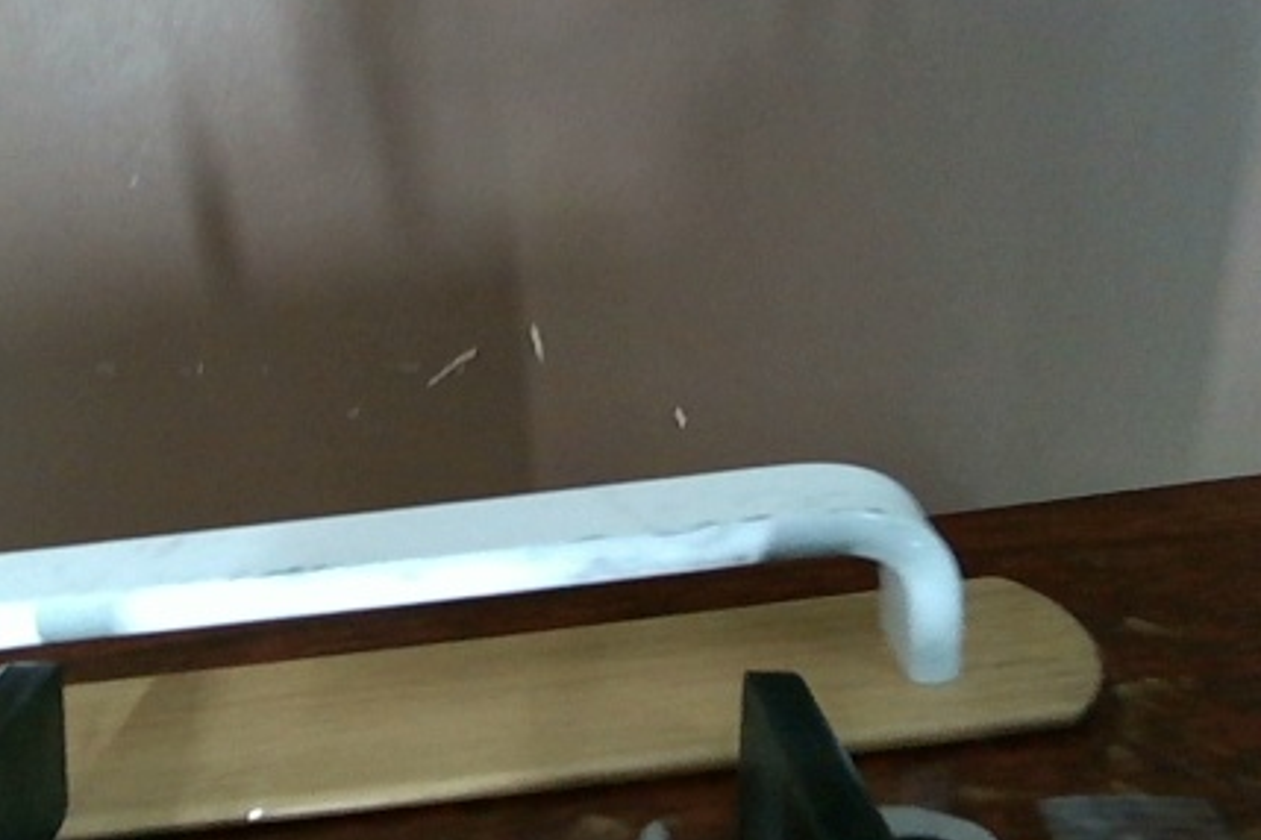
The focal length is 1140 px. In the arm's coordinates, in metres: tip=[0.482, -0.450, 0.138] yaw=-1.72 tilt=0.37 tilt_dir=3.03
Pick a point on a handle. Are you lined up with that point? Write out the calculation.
Handle: pixel (380, 565)
Where the gripper would land: (422, 260)
Offset right in the picture ≈ -0.003 m
Offset up in the picture ≈ 0.017 m (as if seen from straight overhead; perspective puts the point's pixel below the landing spot)
Picture right, in the arm's axes = (cos(yaw), sin(yaw)) = (cos(-1.72), sin(-1.72)) = (-0.149, -0.989)
Picture up, in the arm's axes = (-sin(yaw), cos(yaw)) = (0.989, -0.149)
Move = offset right · picture right + offset up · picture up = -0.003 · (-0.149, -0.989) + 0.017 · (0.989, -0.149) = (0.017, 0.000) m
New position = tip + move = (0.482, -0.450) + (0.017, 0.000) = (0.499, -0.450) m
Length of the move = √(0.017² + 0.000²) = 0.017 m
Lined up (within 0.02 m)? 0.017 < 0.02, so yes
